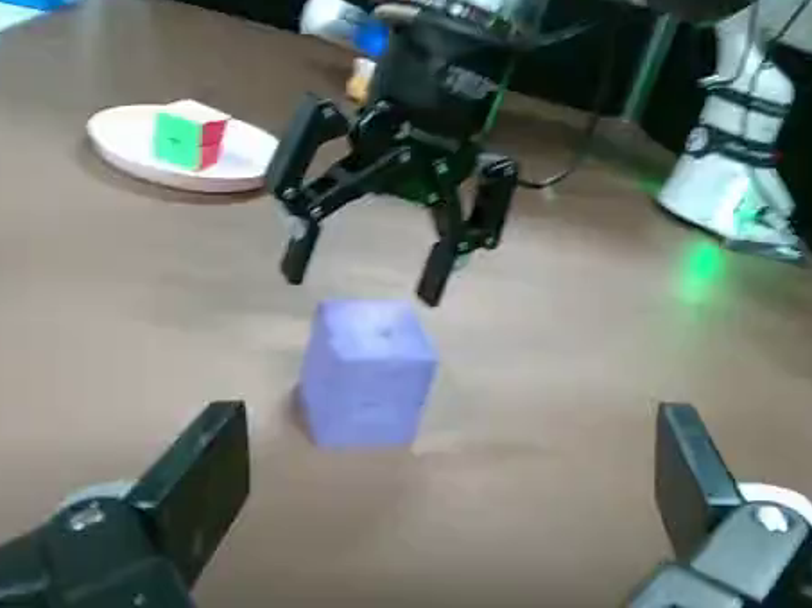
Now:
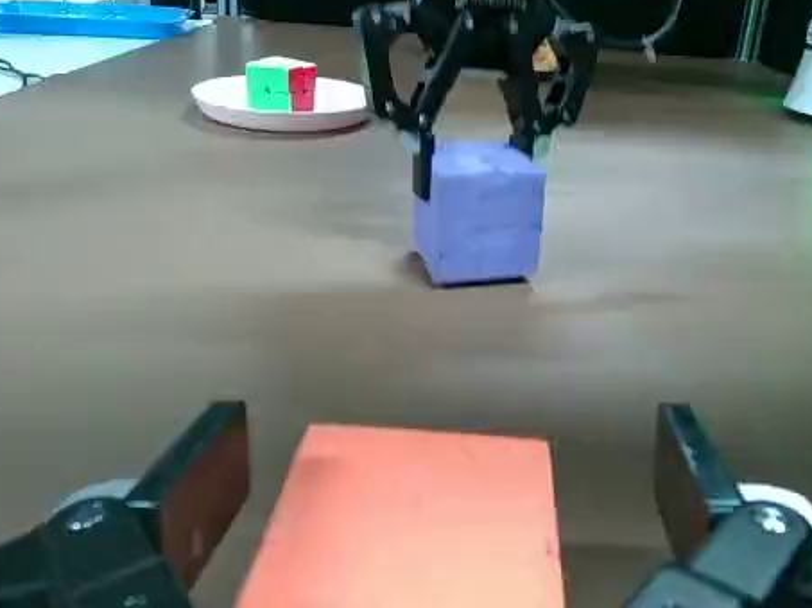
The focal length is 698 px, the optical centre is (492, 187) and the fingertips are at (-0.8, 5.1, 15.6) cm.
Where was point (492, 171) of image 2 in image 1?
[386, 353]
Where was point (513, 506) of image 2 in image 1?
out of view
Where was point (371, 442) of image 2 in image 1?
out of view
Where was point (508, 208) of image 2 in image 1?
[396, 388]
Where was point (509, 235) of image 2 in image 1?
[394, 411]
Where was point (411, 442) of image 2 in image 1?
out of view
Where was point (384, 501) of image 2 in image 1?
out of view
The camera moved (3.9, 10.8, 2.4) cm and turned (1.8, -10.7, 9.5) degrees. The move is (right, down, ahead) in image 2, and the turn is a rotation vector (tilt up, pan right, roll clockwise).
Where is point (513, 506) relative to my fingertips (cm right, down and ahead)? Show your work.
Same point in image 1: out of view, so can't triangulate
Depth ≈ 15.1 cm
Right of the camera = (x - centre x) · depth / focal length = (513 - 492) · 15.1 / 698 = 0.5 cm
Down from the camera = (y - centre y) · depth / focal length = (506 - 187) · 15.1 / 698 = 6.9 cm
Offset = (right, down, depth) - fingertips = (0.5, 6.9, 15.1) - (-0.8, 5.1, 15.6) = (1.3, 1.8, -0.5) cm
Between the fingers? no
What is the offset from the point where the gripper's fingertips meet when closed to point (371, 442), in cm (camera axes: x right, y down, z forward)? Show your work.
Same point in image 1: out of view, so can't triangulate
Depth ≈ 16.8 cm
Right of the camera = (x - centre x) · depth / focal length = (371 - 492) · 16.8 / 698 = -2.9 cm
Down from the camera = (y - centre y) · depth / focal length = (442 - 187) · 16.8 / 698 = 6.1 cm
Offset = (right, down, depth) - fingertips = (-2.9, 6.1, 16.8) - (-0.8, 5.1, 15.6) = (-2.1, 1.0, 1.2) cm
Between the fingers? maybe
